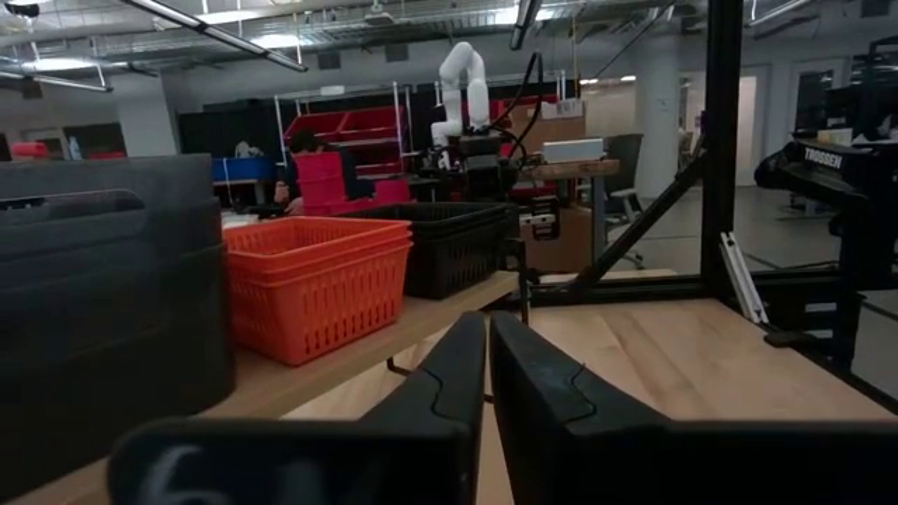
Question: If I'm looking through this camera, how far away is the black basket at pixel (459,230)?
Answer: About 365 millimeters

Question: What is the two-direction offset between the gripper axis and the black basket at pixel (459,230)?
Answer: Left by 5 millimeters and down by 50 millimeters

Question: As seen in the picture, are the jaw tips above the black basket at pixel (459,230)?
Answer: No

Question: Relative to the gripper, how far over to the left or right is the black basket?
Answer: Left by 5 millimeters

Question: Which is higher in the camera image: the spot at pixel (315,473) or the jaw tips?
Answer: The jaw tips

